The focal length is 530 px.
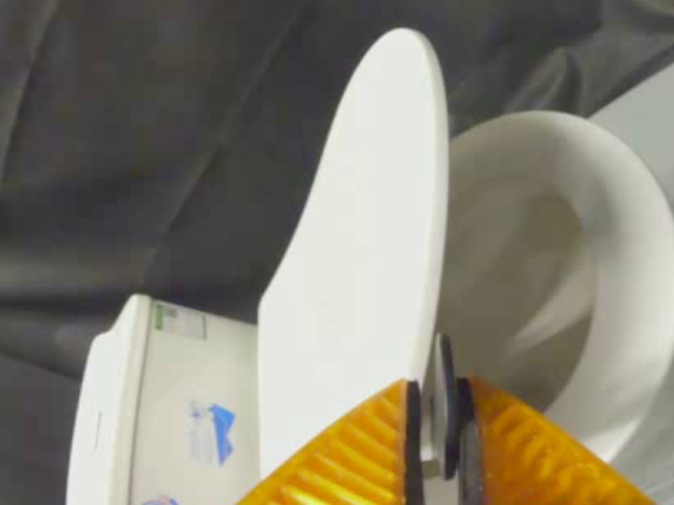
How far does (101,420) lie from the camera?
0.521 meters

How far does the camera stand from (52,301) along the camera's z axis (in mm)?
1270

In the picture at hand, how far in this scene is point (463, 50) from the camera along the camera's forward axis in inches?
35.47

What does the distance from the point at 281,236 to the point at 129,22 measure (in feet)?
2.106

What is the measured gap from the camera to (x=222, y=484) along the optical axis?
50.0 centimetres

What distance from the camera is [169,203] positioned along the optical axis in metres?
1.108

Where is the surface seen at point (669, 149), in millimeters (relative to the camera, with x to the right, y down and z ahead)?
(515, -172, 698)

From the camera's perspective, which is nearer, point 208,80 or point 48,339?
point 208,80

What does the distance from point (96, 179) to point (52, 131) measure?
0.155 m

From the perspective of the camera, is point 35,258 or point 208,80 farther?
point 35,258

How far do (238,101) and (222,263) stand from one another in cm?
49.3

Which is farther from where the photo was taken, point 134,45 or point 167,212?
point 167,212

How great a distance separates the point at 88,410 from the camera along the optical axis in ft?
1.929

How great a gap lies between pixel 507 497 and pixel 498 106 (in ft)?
3.430

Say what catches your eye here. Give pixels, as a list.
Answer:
- toilet lid (355, 231)

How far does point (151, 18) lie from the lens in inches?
30.58

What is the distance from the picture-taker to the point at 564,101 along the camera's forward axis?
0.969 m

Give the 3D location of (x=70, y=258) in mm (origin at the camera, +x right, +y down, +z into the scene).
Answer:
(-654, 41, 1184)
